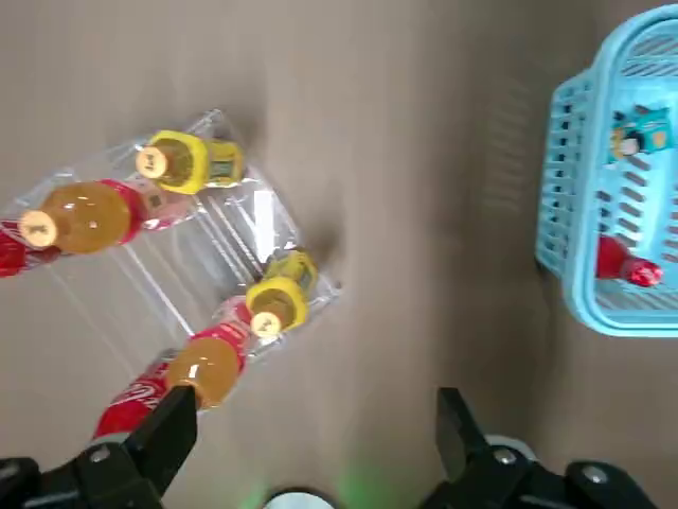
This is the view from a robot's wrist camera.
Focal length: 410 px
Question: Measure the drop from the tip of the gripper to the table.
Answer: The tool tip's height over the table is 45.9cm.

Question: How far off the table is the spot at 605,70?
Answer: Measured up from the table, the spot at 605,70 is at 17.9cm.

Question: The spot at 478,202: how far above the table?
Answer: Measured up from the table, the spot at 478,202 is at 0.0cm.

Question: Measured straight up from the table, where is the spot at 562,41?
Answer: The spot at 562,41 is 0.0cm above the table.

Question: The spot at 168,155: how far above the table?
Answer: Relative to the table, the height of the spot at 168,155 is 21.1cm.

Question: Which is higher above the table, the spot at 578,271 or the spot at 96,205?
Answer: The one that's higher is the spot at 96,205.

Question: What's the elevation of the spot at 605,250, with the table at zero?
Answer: The spot at 605,250 is 12.4cm above the table.

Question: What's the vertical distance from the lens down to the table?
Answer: The lens's height over the table is 59.9cm.

